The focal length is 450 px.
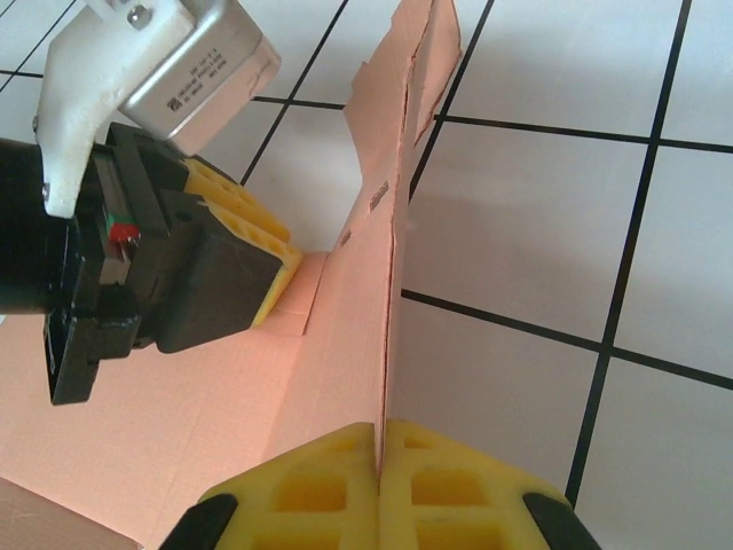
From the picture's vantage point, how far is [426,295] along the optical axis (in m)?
0.200

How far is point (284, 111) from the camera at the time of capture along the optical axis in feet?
0.909

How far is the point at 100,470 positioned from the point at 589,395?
21.5 centimetres

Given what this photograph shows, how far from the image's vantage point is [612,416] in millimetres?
160

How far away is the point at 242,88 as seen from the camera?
0.135 metres

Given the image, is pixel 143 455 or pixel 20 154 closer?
pixel 20 154

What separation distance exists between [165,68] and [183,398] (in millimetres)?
150

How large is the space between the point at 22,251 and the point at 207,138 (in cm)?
6.3

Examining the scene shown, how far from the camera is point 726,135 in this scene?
191 mm

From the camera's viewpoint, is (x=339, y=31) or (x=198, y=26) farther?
(x=339, y=31)

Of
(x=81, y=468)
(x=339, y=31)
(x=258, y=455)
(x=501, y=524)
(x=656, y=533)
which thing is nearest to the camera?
(x=501, y=524)

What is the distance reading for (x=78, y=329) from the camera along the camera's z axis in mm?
127

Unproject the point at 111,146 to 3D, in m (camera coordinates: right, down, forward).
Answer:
(-0.088, -0.046, 0.156)

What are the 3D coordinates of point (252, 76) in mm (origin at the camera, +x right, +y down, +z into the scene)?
(-34, -61, 134)

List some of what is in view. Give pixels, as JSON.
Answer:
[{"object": "thin card", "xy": [345, 344]}]

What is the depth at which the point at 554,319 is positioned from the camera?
0.180 metres

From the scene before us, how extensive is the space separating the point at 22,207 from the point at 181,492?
13.1 cm

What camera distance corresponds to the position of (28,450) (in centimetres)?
22.5
